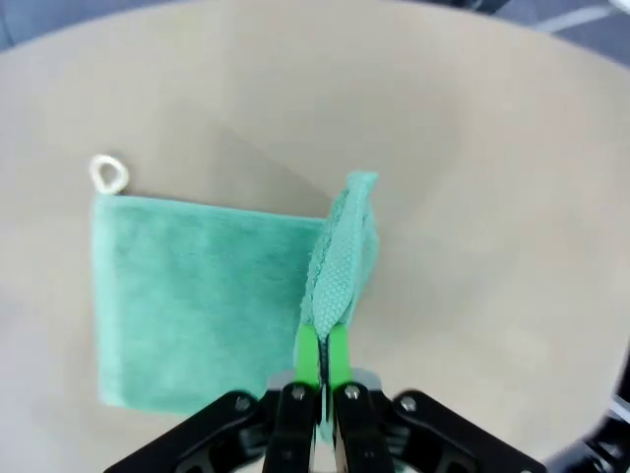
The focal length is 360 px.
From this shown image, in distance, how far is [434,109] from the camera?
26.4cm

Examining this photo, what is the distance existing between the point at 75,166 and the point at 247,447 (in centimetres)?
24.4

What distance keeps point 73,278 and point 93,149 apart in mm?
106

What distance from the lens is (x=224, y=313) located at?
0.875ft

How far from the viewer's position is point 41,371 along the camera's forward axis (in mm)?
257

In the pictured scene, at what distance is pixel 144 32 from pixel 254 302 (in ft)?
0.738

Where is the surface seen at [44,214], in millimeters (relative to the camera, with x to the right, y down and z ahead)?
(-219, -22, 230)

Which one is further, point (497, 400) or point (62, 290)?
point (497, 400)

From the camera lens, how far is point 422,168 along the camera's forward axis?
0.274 meters

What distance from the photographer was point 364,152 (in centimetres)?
26.3

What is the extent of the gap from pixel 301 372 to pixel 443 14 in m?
0.293

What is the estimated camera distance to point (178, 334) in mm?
265

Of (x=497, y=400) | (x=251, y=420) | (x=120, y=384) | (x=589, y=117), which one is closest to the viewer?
(x=251, y=420)

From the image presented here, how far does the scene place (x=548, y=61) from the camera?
10.67 inches

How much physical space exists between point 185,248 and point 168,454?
19.4cm

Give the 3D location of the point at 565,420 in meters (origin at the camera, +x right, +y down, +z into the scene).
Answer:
(0.383, 0.274, 0.403)

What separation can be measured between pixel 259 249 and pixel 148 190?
9.5 cm

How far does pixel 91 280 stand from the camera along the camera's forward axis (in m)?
0.249

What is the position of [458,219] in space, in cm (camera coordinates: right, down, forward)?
(12.1, -1.9, 28.9)

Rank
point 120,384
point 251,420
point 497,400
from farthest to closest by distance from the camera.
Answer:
point 497,400 → point 120,384 → point 251,420

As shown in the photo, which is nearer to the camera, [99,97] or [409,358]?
[99,97]

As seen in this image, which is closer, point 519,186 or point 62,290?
point 62,290

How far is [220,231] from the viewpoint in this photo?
9.95 inches
